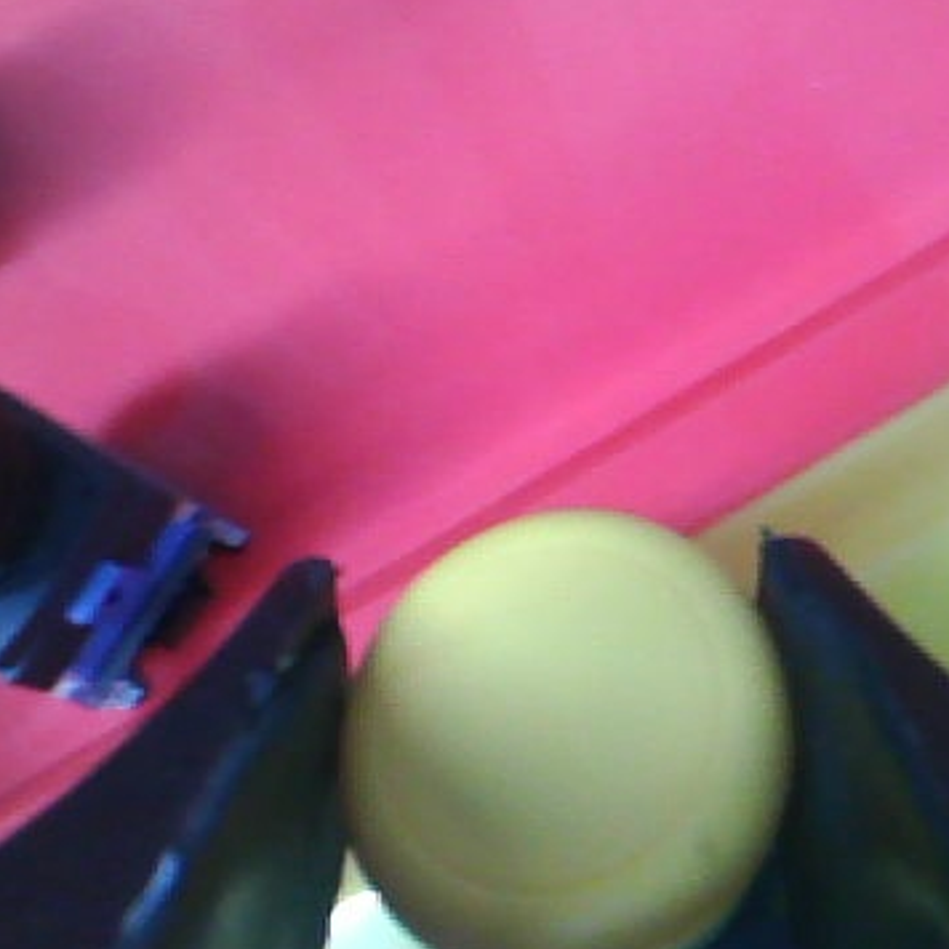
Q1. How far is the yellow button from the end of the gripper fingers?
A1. ~2.1 cm

